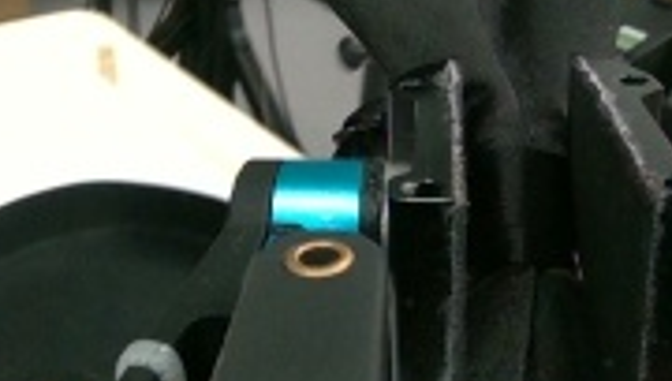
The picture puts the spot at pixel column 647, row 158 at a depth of 81 millimeters.
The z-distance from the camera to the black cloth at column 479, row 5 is 126 millimeters.
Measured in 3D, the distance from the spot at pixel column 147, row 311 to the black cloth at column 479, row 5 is 283 millimeters.
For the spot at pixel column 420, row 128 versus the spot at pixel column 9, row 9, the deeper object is the spot at pixel column 9, row 9.
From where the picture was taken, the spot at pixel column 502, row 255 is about 110 millimeters away.
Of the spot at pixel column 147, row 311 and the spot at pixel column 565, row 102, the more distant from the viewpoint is the spot at pixel column 147, row 311.
